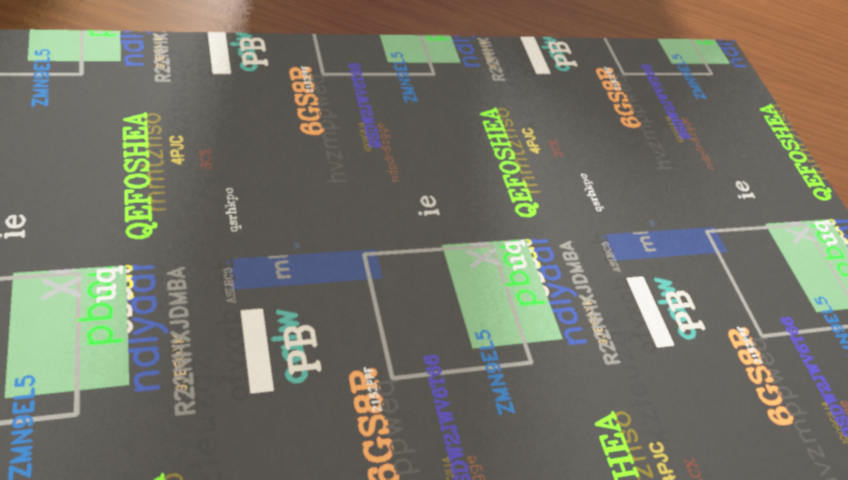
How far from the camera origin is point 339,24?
0.884ft

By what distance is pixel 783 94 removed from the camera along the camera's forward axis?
297 mm

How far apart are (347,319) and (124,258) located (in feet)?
0.16

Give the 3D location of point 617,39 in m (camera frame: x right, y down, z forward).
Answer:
(0.062, -0.064, 0.263)

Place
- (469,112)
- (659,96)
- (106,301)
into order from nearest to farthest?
(106,301) → (469,112) → (659,96)

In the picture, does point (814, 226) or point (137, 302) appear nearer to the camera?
point (137, 302)

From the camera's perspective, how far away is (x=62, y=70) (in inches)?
8.10

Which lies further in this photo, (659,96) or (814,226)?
(659,96)

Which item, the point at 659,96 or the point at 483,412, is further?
the point at 659,96

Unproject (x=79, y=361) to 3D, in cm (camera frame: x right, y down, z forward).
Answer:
(-6.7, 2.4, 16.0)

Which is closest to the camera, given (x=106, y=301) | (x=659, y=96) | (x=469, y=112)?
(x=106, y=301)

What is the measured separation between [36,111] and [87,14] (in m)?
0.07

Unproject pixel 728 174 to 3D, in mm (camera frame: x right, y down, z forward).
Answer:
(87, -19, 234)

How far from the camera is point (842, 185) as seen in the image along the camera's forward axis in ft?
0.89

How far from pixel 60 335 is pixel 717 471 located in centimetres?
13.8

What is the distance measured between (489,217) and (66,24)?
0.14 m

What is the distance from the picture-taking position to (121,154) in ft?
0.64

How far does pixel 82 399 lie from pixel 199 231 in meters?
0.05

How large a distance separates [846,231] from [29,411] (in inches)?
8.22

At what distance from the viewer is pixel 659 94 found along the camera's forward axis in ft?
0.82

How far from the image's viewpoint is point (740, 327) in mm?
200

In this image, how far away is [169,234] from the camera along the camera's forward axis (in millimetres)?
183

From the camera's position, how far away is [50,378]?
0.16 metres
